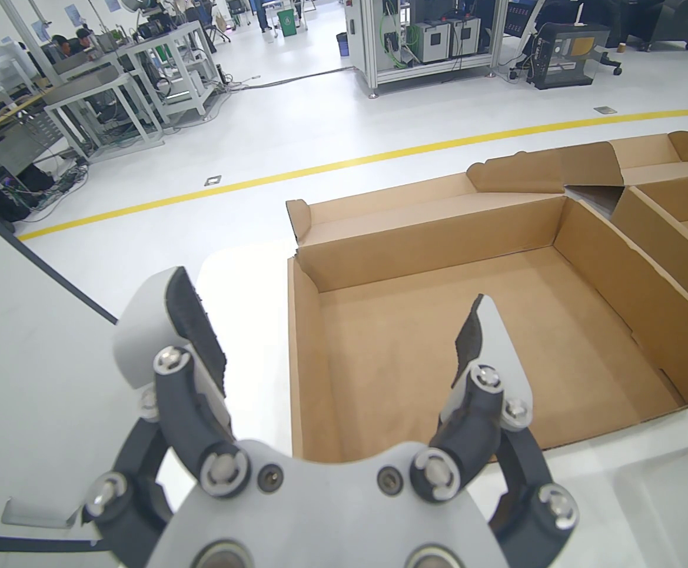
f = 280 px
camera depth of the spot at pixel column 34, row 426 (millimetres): 348
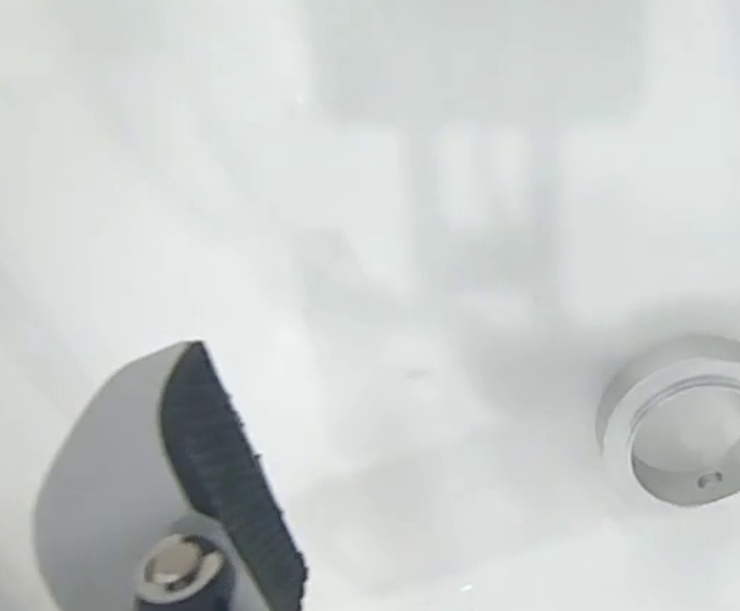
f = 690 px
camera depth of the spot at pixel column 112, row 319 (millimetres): 184
